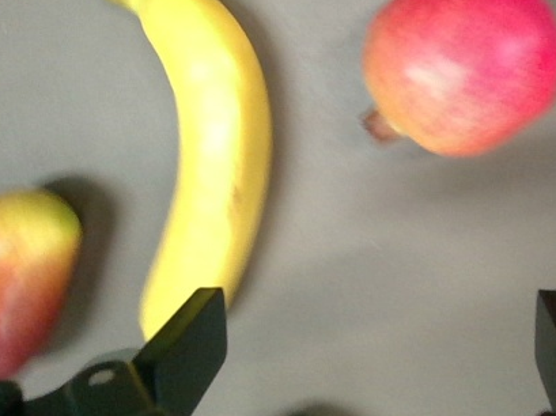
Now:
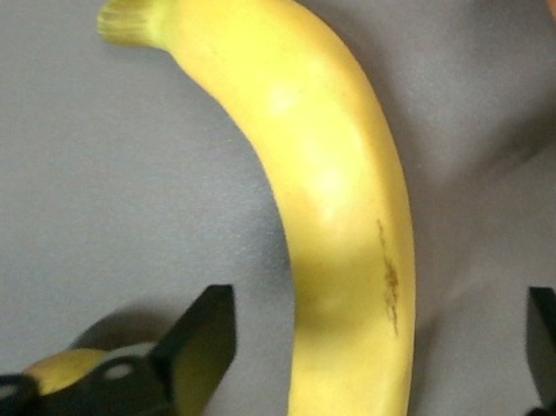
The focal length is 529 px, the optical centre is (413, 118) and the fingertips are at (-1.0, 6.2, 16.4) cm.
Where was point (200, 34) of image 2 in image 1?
[158, 14]
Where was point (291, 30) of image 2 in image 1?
[215, 31]
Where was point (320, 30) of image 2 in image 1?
[234, 35]
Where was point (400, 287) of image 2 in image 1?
[241, 203]
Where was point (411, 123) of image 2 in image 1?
[287, 103]
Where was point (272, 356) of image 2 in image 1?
[156, 224]
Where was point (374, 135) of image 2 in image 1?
[249, 110]
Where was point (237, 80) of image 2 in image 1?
[173, 52]
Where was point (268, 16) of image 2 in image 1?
[203, 19]
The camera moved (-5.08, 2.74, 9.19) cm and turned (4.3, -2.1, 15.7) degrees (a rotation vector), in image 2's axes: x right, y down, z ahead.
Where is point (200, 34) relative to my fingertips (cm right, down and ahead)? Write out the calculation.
Match in image 1: (158, 14)
Lens distortion: small
Corrected for the turn = (158, 14) rotated by (-4.3, 2.1, -15.7) degrees = (170, 124)
Disparity in y = 124 − 34 = 90 px
Pixels from centre = 124 − 118 = 6 px
Depth = (focal length × move down − pixels from centre × move ahead) ÷ disparity = (529 × 2.74 − 6 × 9.19) ÷ 90 = (1449.46 − 55.14) ÷ 90 = 1394.32 ÷ 90 = 15.5 cm
Right of the camera = (x − centre x) × depth ÷ focal length = (200 − 413) × 15.5 ÷ 529 = -6.2 cm
Down from the camera = (y − centre y) × depth ÷ focal length = (34 − 118) × 15.5 ÷ 529 = -2.5 cm
Offset = (right, down, depth) − fingertips = (-6.2, -2.5, 15.5) − (-1.0, 6.2, 16.4) = (-5.2, -8.7, -0.9) cm
Would the fingertips close on that exact spot? no
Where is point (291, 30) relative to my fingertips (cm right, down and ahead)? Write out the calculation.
Match in image 1: (215, 31)
Lens distortion: small
Corrected for the turn = (215, 31) rotated by (-4.3, 2.1, -15.7) degrees = (227, 125)
Disparity in y = 125 − 30 = 95 px
Pixels from centre = 125 − 118 = 7 px
Depth = (focal length × move down − pixels from centre × move ahead) ÷ disparity = (529 × 2.74 − 7 × 9.19) ÷ 95 = (1449.46 − 64.33) ÷ 95 = 1385.13 ÷ 95 = 14.6 cm
Right of the camera = (x − centre x) × depth ÷ focal length = (291 − 413) × 14.6 ÷ 529 = -3.4 cm
Down from the camera = (y − centre y) × depth ÷ focal length = (30 − 118) × 14.6 ÷ 529 = -2.4 cm
Offset = (right, down, depth) − fingertips = (-3.4, -2.4, 14.6) − (-1.0, 6.2, 16.4) = (-2.4, -8.6, -1.8) cm
Would the fingertips close on that exact spot? no
